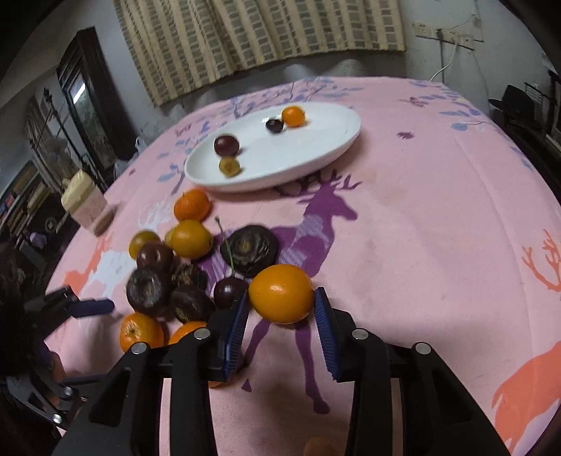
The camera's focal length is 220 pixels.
> Can you tell how far the point at (137, 293) is from the camera? I need it in cm.
14.3 cm, roughly.
> Need the farther of the point at (111, 198) and the point at (283, 340) from the camera.
The point at (111, 198) is more distant.
> Is the point at (438, 352) farther from the camera than the point at (311, 234), or is it the other way around?
Looks like the point at (311, 234).
> Range to the point at (238, 322)? I need it in cm.
Estimated at 9.2 cm.
> what depth is the point at (360, 321) at
I need it in cm.
12.5 cm, roughly.
